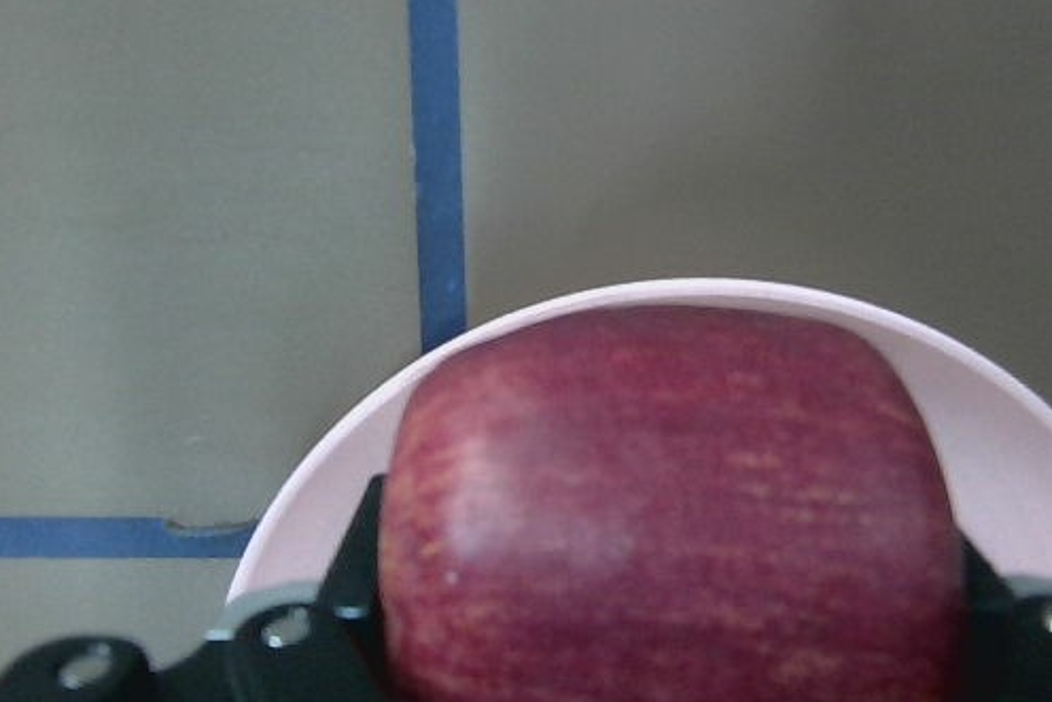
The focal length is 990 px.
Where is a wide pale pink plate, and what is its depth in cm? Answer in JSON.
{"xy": [1036, 497], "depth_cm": 19.7}
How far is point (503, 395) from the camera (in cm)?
12.7
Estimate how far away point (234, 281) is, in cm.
21.0
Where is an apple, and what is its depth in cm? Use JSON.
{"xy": [673, 571], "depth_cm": 11.2}
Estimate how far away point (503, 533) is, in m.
0.114
